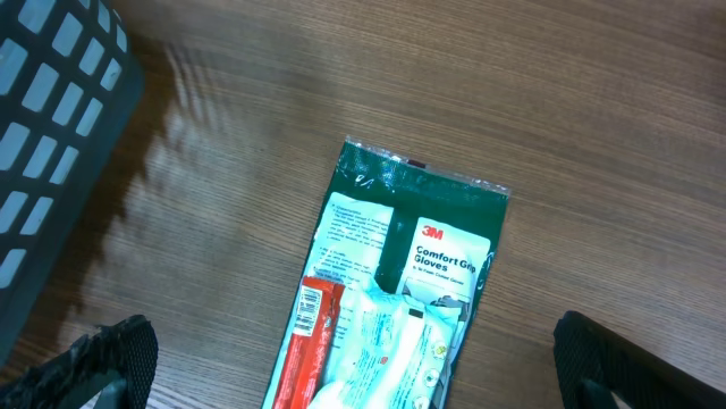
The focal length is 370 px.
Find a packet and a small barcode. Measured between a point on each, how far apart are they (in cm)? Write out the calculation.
Packet: at (406, 236), depth ≈ 28.2 cm
Small barcode: at (311, 295), depth ≈ 26.3 cm
Difference across the image ≈ 8.1 cm
Depth difference = 28.2 − 26.3 = 1.9 cm
Total distance = √(difference across the image² + depth difference²) = √(8.1² + 1.9²) = 8.3 cm
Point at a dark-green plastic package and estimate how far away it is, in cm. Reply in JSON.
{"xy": [379, 177], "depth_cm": 29.7}
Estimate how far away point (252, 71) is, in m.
0.32
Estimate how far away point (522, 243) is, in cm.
29.8
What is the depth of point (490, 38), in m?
0.33
